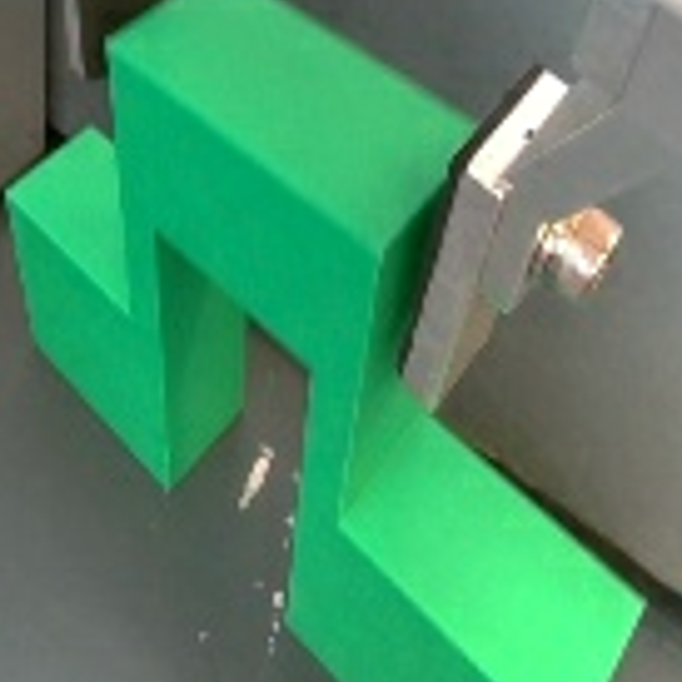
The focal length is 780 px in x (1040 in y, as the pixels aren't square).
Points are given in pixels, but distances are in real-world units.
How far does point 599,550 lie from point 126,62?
14.8cm

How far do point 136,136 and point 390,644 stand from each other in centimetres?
9.2

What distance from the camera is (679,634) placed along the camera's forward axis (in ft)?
0.679

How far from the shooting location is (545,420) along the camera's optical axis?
0.689ft

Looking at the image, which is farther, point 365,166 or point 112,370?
point 112,370

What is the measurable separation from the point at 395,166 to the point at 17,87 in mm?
178

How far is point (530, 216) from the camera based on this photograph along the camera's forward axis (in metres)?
0.111

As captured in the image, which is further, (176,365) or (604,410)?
(604,410)

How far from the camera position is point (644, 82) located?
95 mm

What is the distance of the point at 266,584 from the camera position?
19.7 cm

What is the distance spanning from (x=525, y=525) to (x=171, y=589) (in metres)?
0.086

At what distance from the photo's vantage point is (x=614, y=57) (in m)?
0.098

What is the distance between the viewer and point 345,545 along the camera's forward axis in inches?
6.22

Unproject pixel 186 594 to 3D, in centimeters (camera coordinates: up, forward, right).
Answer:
(-4.8, 19.2, -3.9)

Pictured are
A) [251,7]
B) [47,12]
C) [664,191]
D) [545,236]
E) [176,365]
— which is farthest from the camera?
[47,12]

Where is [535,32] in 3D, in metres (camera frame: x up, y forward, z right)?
(0.061, 0.215, 0.050)

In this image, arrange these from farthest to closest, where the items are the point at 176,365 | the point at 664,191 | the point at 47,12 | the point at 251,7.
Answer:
the point at 47,12 > the point at 664,191 > the point at 176,365 > the point at 251,7

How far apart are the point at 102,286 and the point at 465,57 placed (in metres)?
0.109

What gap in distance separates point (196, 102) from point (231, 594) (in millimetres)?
101

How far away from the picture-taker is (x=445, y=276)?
12.4 centimetres

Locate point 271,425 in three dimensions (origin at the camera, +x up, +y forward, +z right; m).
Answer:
(-0.018, 0.223, -0.020)

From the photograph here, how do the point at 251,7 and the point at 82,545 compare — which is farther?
the point at 82,545

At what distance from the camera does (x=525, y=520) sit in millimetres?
163
